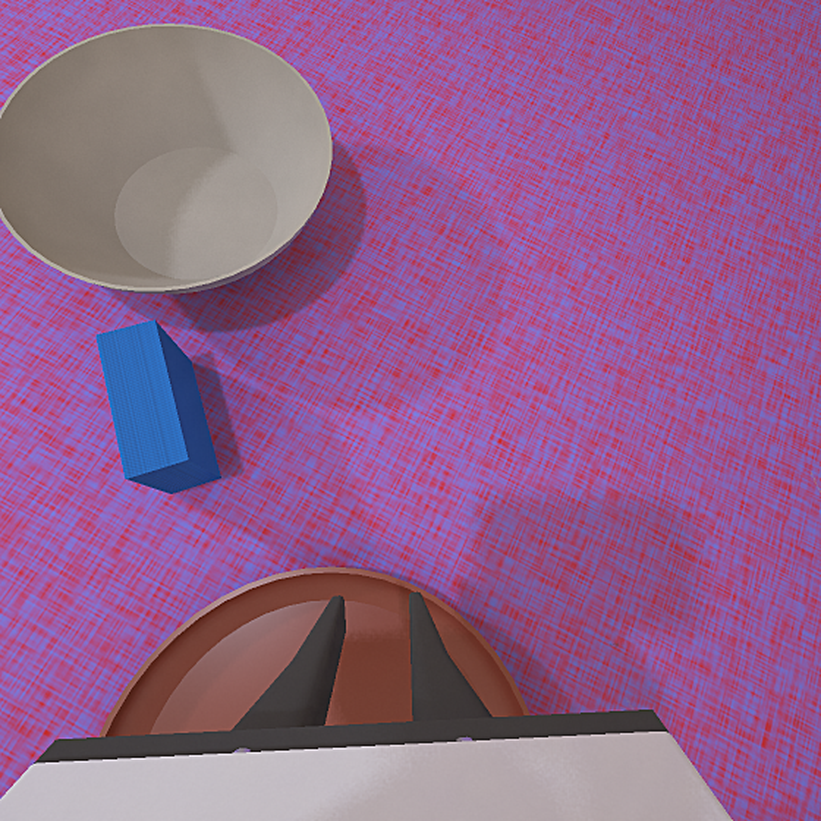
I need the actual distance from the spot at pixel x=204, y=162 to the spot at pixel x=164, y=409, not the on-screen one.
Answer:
about 15 centimetres
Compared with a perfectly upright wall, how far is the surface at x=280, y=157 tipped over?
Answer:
about 40°
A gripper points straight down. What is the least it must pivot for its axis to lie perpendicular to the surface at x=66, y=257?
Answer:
about 59°
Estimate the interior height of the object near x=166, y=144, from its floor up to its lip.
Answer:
about 4 centimetres
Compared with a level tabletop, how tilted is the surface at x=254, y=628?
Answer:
about 1°
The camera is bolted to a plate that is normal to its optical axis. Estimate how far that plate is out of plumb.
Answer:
about 73°
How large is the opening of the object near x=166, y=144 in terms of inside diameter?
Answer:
about 14 centimetres
